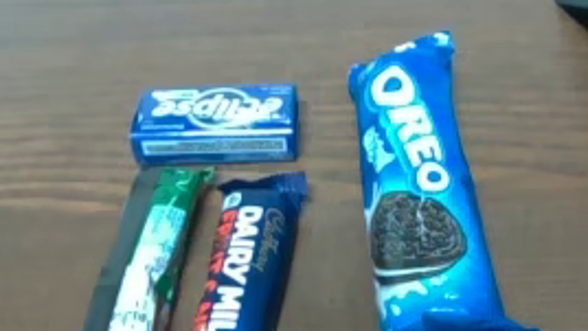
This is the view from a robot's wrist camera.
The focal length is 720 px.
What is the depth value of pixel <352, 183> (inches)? 13.0
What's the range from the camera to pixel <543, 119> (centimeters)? 35.1
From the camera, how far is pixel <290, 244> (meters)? 0.297
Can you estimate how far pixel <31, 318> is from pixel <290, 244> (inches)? 4.3
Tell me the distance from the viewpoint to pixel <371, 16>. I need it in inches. 17.1
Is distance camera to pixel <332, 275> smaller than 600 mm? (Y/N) Y.
